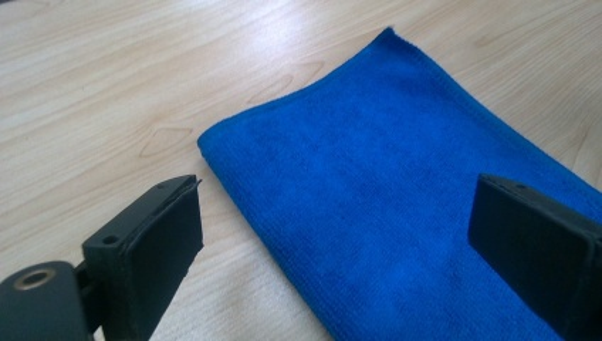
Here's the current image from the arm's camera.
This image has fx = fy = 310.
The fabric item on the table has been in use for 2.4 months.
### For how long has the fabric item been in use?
2.4 months

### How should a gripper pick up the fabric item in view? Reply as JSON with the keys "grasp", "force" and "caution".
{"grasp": "pinch a corner or edge between the fingers", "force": "light but firm", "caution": "lift slowly so it does not slip or bunch up"}

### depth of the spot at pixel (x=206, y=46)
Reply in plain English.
The distance between the lens and the spot at pixel (x=206, y=46) is 21.5 cm.

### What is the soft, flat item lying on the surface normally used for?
Wiping, cleaning or drying

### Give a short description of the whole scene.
A blue cloth lies flat on a light wood-grain surface, with one of its corners pointing toward the top of the view. Dark gripper fingers reach in from the lower left and the right edges.

